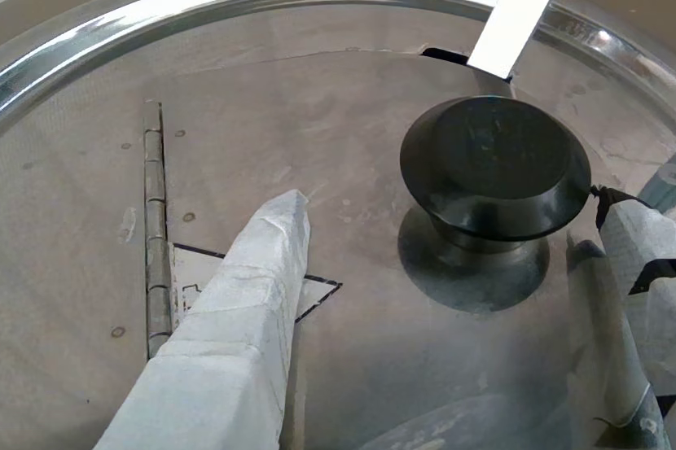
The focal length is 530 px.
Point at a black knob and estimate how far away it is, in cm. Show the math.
Position in the image: (494, 165)
Opposite edges: (401, 168), (589, 168)
Size in pixels = 589 − 401 = 188 px
True size ≈ 4.1 cm
Depth = focal length × true size ÷ size in pixels = 530 × 4.1 ÷ 188 = 11.6 cm
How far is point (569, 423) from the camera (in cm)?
10.5
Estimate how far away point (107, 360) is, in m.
0.11
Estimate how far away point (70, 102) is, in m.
0.16
